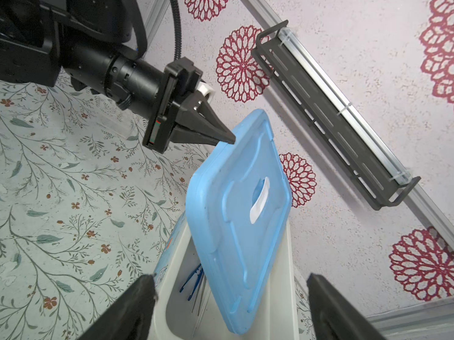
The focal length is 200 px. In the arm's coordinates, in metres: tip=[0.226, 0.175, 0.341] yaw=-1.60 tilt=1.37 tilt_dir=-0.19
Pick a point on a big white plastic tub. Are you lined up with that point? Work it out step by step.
Big white plastic tub: pixel (271, 339)
Where the gripper would land if it went straight down: below the image
Gap right in the image ≈ 0.246 m
Gap up in the image ≈ 0.042 m
Image right, in the arm's axes = (cos(yaw), sin(yaw)) = (cos(-1.60), sin(-1.60)) = (-0.029, -1.000)
Image up, in the arm's axes = (-sin(yaw), cos(yaw)) = (1.000, -0.029)
Move = gap right × image right + gap up × image up = 0.246 × (-0.029, -1.000) + 0.042 × (1.000, -0.029) = (0.035, -0.247) m
Goal = tip + move = (0.226, 0.175) + (0.035, -0.247) = (0.261, -0.072) m
Distance to move = √(0.035² + (-0.247)²) = 0.249 m
Lined up (within 0.02 m)? 0.249 ≥ 0.02, so no
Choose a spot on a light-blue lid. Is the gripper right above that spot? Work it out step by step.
Light-blue lid: pixel (239, 191)
Where the gripper would land if it went straight down: below the image
Gap right in the image ≈ 0.072 m
Gap up in the image ≈ 0.156 m
Image right, in the arm's axes = (cos(yaw), sin(yaw)) = (cos(-1.60), sin(-1.60)) = (-0.029, -1.000)
Image up, in the arm's axes = (-sin(yaw), cos(yaw)) = (1.000, -0.029)
Move = gap right × image right + gap up × image up = 0.072 × (-0.029, -1.000) + 0.156 × (1.000, -0.029) = (0.154, -0.077) m
Goal = tip + move = (0.226, 0.175) + (0.154, -0.077) = (0.380, 0.098) m
Distance to move = √(0.154² + (-0.077)²) = 0.172 m
Lined up (within 0.02 m)? 0.172 ≥ 0.02, so no
